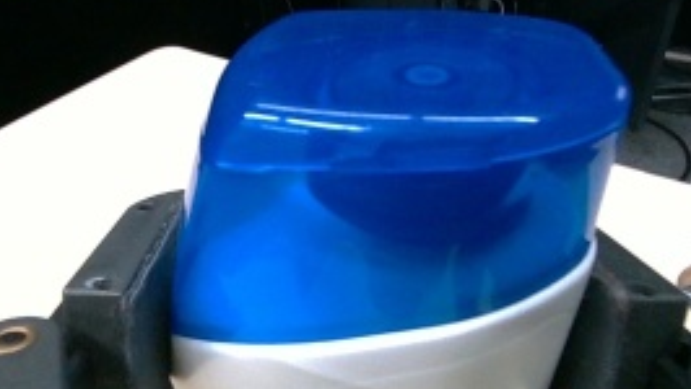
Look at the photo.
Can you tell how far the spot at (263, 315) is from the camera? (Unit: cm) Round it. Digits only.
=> 7
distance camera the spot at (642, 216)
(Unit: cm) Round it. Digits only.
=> 35
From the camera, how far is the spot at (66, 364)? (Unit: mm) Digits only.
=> 60
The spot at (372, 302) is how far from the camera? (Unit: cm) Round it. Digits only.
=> 7
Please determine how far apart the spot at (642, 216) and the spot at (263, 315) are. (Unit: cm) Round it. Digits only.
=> 34
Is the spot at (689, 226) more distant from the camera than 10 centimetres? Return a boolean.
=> True
